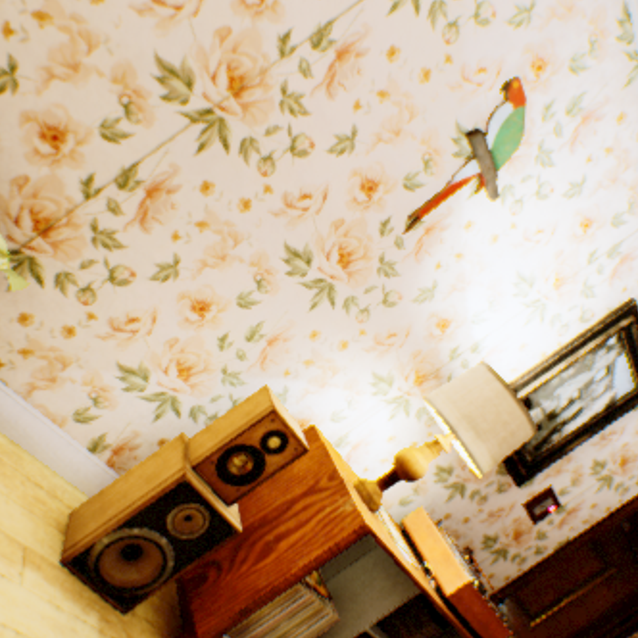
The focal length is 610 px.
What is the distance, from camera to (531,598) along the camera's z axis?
17.3 feet

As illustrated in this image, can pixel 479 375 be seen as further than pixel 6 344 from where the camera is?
Yes

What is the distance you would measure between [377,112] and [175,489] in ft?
5.18

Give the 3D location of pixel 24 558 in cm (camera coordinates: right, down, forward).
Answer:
(-100, 82, 204)

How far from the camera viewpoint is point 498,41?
2351mm

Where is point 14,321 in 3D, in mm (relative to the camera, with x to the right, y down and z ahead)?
(-1114, 15, 2230)

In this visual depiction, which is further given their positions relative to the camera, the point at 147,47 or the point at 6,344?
the point at 6,344

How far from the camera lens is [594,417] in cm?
355

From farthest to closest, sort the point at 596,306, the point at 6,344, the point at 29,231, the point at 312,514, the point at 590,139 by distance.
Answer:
1. the point at 596,306
2. the point at 590,139
3. the point at 312,514
4. the point at 6,344
5. the point at 29,231

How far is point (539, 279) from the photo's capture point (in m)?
2.96

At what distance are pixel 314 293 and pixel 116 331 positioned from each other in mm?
811

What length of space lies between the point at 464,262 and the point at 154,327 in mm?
1374

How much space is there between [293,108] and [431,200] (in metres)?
0.70

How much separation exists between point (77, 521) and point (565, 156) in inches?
99.2

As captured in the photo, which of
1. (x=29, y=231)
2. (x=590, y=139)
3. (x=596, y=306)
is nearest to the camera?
(x=29, y=231)

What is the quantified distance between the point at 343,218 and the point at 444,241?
0.50 meters

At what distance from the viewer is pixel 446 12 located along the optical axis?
2236 mm

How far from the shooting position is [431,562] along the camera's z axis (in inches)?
119

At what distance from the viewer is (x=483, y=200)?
105 inches

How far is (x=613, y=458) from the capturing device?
3.86m

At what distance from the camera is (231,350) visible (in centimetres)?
259

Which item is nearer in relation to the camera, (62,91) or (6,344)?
(62,91)

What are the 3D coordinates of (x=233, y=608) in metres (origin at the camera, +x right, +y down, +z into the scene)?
(-0.34, 1.13, 2.35)
